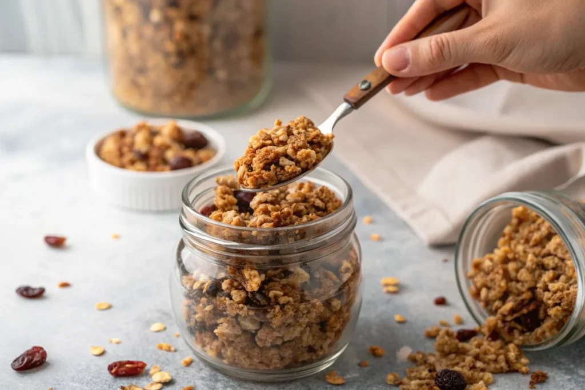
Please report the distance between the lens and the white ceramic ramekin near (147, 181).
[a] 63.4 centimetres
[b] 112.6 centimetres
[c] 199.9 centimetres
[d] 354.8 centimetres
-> [a] 63.4 centimetres
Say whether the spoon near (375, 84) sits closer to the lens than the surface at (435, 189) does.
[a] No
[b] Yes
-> [b] Yes
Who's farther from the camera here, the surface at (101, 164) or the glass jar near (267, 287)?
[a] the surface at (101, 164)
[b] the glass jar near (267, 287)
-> [a] the surface at (101, 164)
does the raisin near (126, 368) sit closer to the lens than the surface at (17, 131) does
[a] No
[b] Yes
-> [b] Yes
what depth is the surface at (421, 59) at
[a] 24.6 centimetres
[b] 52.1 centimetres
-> [b] 52.1 centimetres
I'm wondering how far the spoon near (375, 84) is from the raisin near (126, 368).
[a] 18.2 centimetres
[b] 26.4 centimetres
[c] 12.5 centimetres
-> [a] 18.2 centimetres
